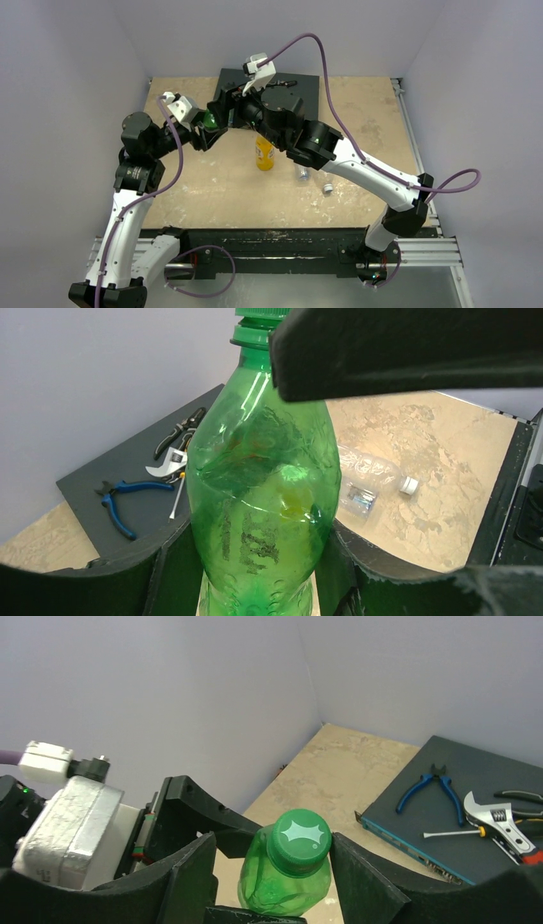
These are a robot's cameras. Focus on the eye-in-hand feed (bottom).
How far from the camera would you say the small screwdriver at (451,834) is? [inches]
19.6 in.

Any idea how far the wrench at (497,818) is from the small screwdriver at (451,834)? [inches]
2.9 in.

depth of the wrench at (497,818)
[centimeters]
46.8 cm.

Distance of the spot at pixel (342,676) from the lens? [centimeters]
74.1 cm.

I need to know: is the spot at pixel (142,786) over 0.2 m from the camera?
Yes.

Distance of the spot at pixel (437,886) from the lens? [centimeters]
6.8 cm.

